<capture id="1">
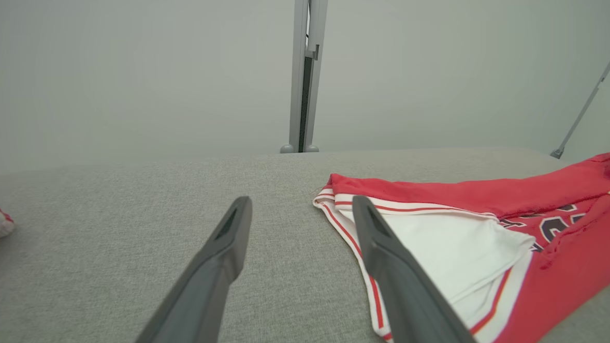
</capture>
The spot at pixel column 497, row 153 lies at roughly 19.3 in from the camera.
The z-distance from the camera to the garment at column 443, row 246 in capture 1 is 9.1 in.
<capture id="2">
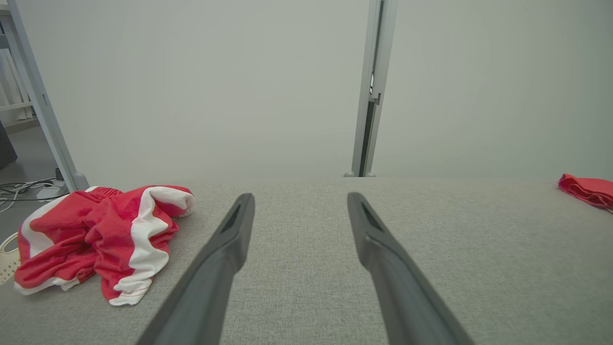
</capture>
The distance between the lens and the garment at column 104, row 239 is 8.7 in.
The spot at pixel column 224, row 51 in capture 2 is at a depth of 25.9 in.
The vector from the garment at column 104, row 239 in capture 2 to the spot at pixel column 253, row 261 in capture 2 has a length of 5.8 in.
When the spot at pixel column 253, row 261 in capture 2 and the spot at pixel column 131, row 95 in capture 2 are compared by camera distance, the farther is the spot at pixel column 131, row 95 in capture 2.
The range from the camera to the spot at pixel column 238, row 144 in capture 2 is 30.7 in.
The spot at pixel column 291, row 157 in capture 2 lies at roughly 31.8 in from the camera.
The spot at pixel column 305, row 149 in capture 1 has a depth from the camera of 30.5 in.
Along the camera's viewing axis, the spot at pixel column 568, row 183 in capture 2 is 17.6 in out.
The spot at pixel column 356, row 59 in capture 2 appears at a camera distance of 26.6 in.
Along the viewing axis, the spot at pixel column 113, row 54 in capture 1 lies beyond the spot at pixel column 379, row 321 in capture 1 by 14.9 in.
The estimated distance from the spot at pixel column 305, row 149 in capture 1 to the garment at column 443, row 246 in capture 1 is 22.6 in.
